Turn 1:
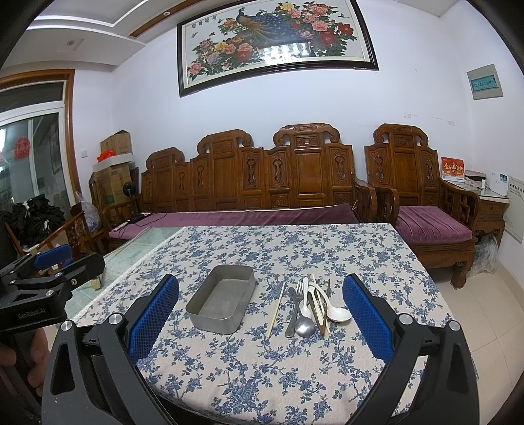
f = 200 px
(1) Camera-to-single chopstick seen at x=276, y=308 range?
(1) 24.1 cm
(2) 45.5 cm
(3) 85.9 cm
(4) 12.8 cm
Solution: 2
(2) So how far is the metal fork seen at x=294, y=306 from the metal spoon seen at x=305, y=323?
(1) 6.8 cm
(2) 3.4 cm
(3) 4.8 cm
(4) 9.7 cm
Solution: 1
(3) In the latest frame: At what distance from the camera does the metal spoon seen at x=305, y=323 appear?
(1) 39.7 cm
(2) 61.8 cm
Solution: 1
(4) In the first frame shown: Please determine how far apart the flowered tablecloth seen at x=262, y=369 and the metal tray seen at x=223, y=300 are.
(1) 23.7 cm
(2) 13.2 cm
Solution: 1
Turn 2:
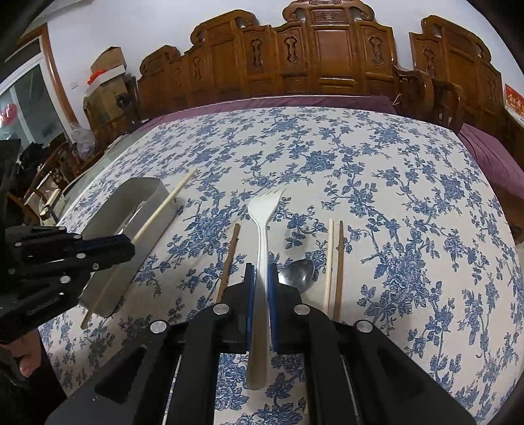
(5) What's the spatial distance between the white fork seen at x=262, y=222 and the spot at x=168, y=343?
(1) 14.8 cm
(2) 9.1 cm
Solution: 2
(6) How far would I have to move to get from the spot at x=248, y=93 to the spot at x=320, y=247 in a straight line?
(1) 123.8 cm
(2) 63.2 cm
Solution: 1
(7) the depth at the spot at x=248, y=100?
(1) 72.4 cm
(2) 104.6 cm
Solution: 2
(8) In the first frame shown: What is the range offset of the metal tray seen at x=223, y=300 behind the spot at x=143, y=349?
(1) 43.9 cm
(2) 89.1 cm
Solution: 1
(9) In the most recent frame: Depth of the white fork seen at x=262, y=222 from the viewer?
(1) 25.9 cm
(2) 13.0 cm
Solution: 2
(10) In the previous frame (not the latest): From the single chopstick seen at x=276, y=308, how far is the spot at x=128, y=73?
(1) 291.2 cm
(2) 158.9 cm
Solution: 1
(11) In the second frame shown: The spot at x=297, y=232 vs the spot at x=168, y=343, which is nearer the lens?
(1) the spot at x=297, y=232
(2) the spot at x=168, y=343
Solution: 2
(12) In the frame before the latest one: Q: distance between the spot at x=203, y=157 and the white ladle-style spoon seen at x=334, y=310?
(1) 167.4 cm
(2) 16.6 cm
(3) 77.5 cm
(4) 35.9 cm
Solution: 1
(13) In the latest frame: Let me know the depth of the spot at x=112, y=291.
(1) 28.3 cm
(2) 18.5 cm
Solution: 2
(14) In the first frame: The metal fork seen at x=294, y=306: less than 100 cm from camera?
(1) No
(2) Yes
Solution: 2
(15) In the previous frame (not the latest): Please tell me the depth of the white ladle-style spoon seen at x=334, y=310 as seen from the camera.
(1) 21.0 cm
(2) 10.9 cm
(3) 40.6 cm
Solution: 3
